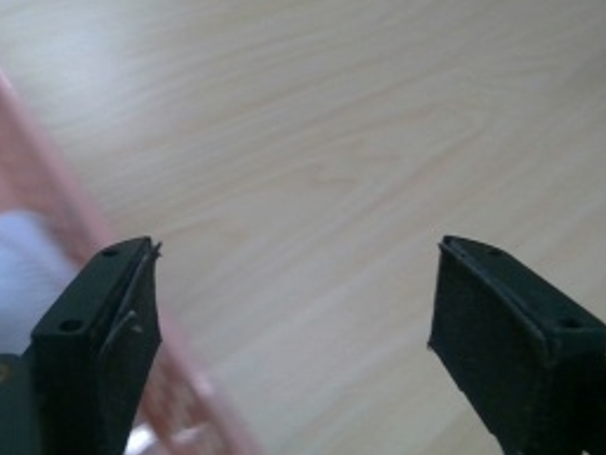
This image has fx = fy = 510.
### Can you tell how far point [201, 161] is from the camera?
300 millimetres.

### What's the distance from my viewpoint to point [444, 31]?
441 millimetres.

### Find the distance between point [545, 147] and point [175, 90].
256 millimetres.

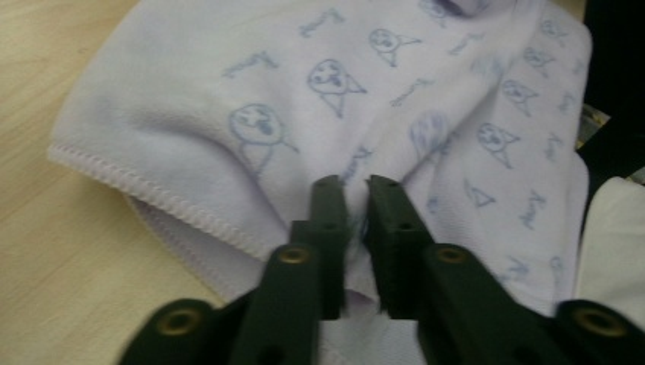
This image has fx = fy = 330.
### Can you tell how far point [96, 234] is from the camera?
116 millimetres.

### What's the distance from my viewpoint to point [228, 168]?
106 millimetres.

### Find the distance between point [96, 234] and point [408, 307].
108 millimetres.

